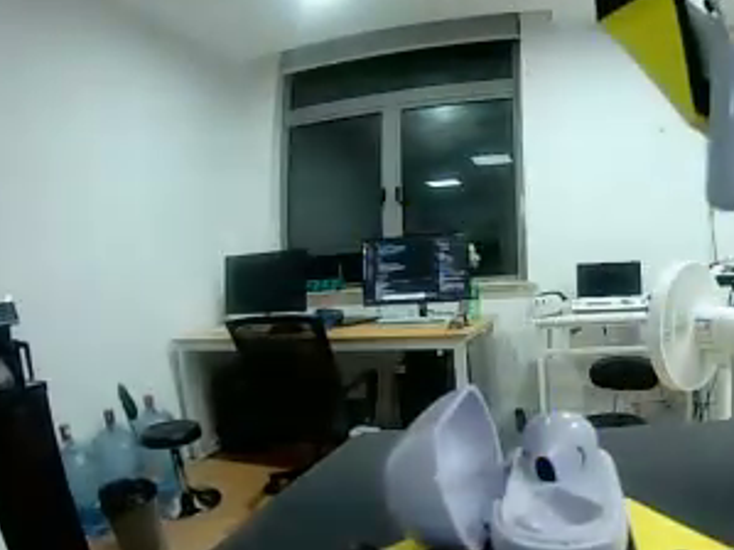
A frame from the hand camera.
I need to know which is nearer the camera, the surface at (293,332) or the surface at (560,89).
The surface at (293,332) sits closer.
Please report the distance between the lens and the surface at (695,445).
0.50 m from the camera.
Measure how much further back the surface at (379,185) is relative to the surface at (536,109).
About 0.52 m.
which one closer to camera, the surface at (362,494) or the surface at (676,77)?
The surface at (676,77) sits closer.
